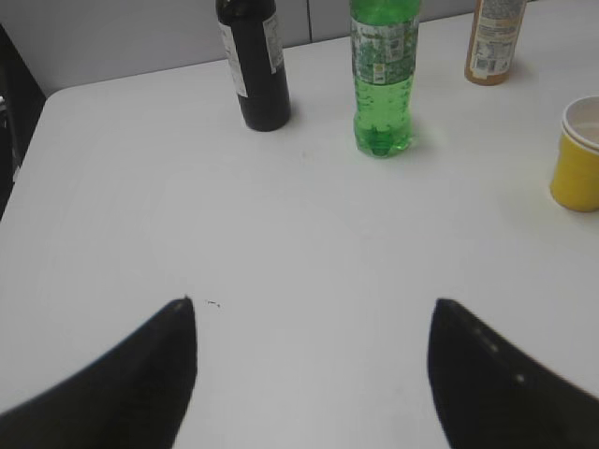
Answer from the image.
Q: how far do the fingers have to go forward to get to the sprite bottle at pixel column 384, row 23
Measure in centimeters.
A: The sprite bottle at pixel column 384, row 23: 30.8 cm.
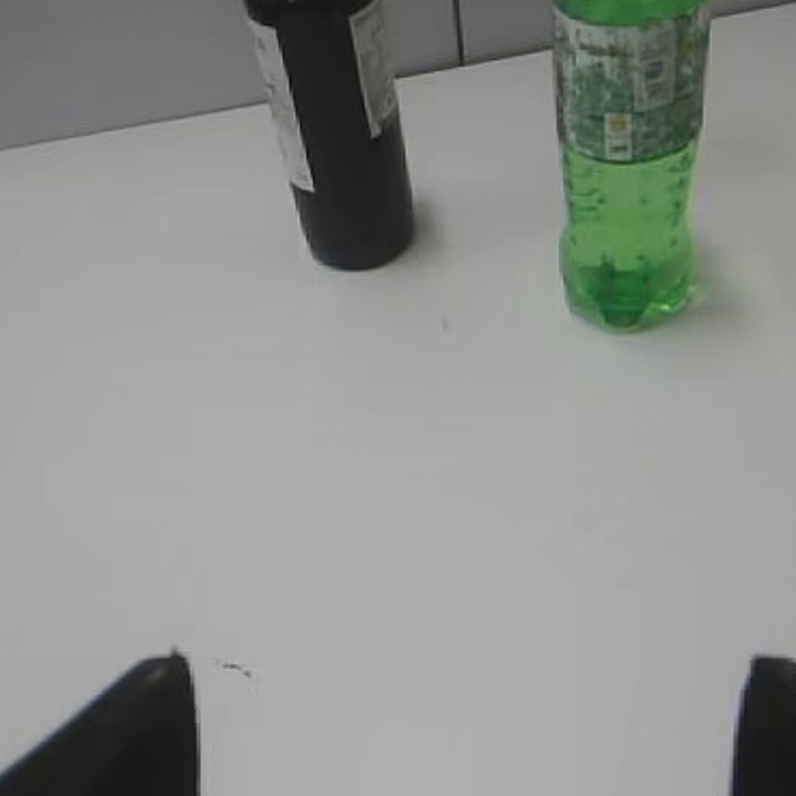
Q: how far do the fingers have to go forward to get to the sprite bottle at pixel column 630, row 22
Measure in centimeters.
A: The sprite bottle at pixel column 630, row 22: 30.7 cm.
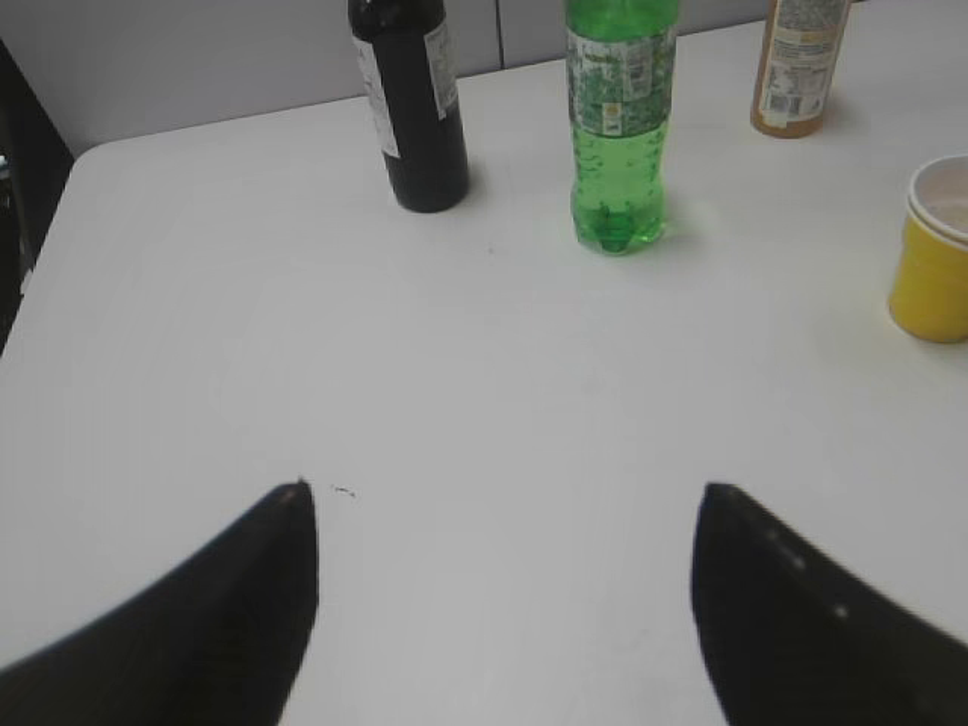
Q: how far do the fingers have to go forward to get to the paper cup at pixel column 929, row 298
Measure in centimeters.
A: The paper cup at pixel column 929, row 298: 27.6 cm.
